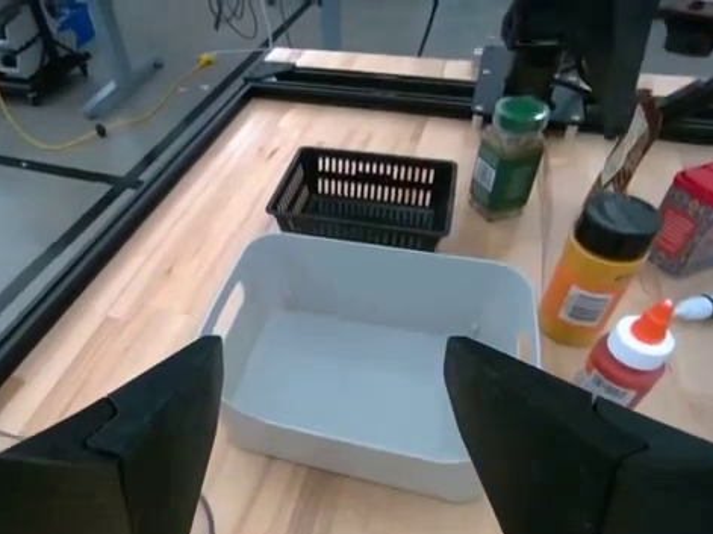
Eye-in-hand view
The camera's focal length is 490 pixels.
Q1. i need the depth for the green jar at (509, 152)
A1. 43.0 cm.

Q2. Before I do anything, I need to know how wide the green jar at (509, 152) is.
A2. 5.4 cm.

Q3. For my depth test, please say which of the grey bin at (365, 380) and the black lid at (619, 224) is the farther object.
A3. The grey bin.

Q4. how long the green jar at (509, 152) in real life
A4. 11.2 cm.

